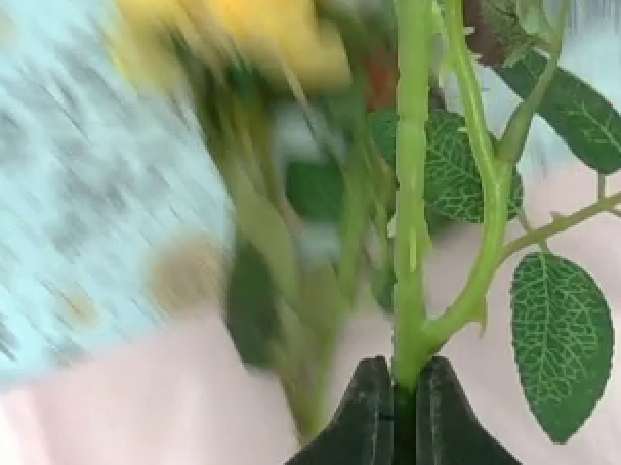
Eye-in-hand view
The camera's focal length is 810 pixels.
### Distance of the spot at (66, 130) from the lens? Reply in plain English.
Around 38.0 centimeters.

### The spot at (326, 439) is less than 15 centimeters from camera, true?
Yes.

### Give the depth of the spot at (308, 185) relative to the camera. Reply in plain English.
I'd estimate 33.8 centimeters.

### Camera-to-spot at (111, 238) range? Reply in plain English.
It's 36.5 centimeters away.

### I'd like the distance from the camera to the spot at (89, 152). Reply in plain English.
It's about 37.6 centimeters away.

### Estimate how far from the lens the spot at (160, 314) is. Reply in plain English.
Somewhere near 35.3 centimeters.

